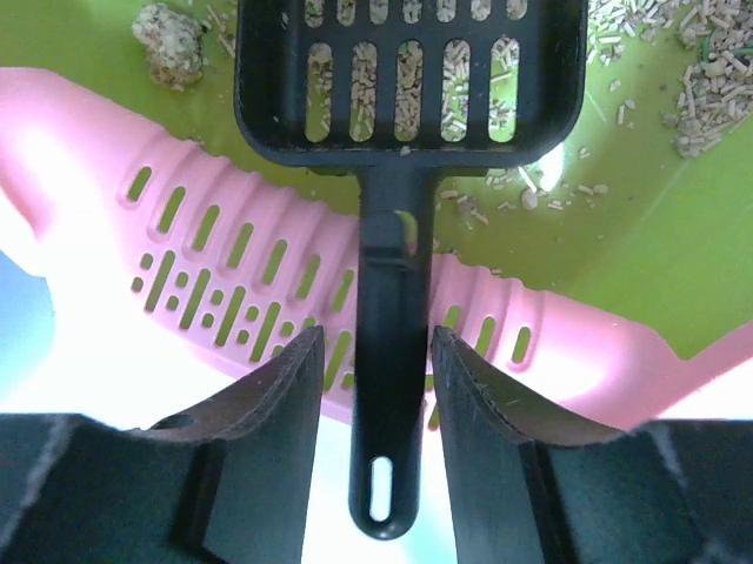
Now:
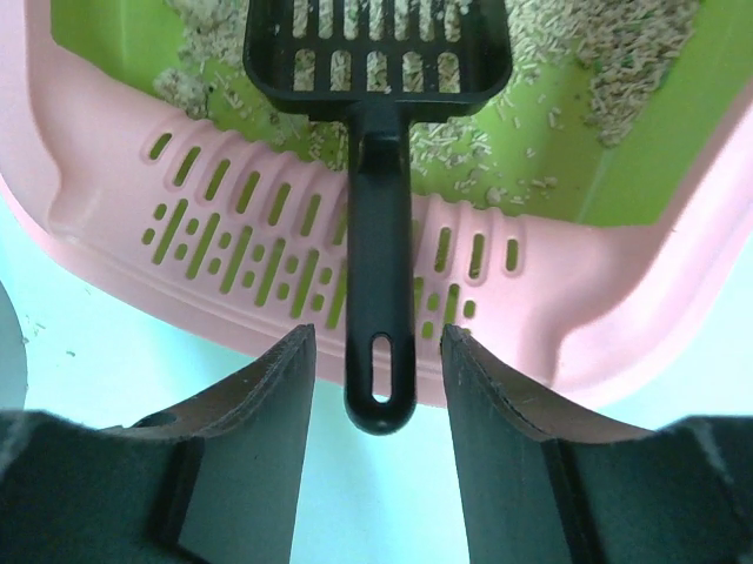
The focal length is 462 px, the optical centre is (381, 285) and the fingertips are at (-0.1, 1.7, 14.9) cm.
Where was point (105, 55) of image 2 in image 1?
[63, 13]
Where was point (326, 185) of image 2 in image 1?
[328, 241]
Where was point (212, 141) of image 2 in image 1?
[199, 178]
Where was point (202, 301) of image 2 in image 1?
[197, 349]
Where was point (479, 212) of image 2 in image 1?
[497, 280]
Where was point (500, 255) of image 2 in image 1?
[509, 344]
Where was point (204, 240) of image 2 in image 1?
[195, 295]
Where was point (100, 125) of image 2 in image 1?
[66, 159]
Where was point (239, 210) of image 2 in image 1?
[231, 268]
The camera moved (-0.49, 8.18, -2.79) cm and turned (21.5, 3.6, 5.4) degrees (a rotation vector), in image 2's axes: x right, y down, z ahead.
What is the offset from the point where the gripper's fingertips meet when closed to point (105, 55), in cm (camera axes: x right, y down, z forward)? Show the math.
In image 1: (63, 13)
Lens distortion: small
With the camera's turn undone = (63, 13) rotated by (-21.5, -3.6, -5.4) degrees = (46, 233)
Parallax in y = 233 - 55 = 178 px
Pixels from centre = 233 - 285 = -52 px
Depth = (focal length · move down - pixels from centre · move ahead) / parallax = (462 · 8.18 - (-52) · (-2.79)) / 178 = (3779.16 - 145.08) / 178 = 3634.08 / 178 = 20.4 cm
Right of the camera ≈ -12.4 cm
Down from the camera ≈ -10.3 cm
Offset = (right, down, depth) - fingertips = (-12.4, -10.3, 20.4) - (-0.1, 1.7, 14.9) = (-12.3, -12.0, 5.5) cm
Between the fingers? no
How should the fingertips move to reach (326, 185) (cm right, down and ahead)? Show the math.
In image 1: (328, 241)
Lens distortion: small
With the camera's turn undone = (328, 241) rotated by (-21.5, -3.6, -5.4) degrees = (300, 425)
Parallax in y = 425 - 185 = 240 px
Pixels from centre = 425 - 285 = 140 px
Depth = (focal length · move down - pixels from centre · move ahead) / parallax = (462 · 8.18 - 140 · (-2.79)) / 240 = (3779.16 - (-390.6)) / 240 = 4169.76 / 240 = 17.4 cm
Right of the camera = (x - centre x) · depth / focal length = (326 - 381) · 17.4 / 462 = -2.1 cm
Down from the camera = (y - centre y) · depth / focal length = (185 - 285) · 17.4 / 462 = -3.8 cm
Offset = (right, down, depth) - fingertips = (-2.1, -3.8, 17.4) - (-0.1, 1.7, 14.9) = (-2.0, -5.5, 2.5) cm
Between the fingers? no
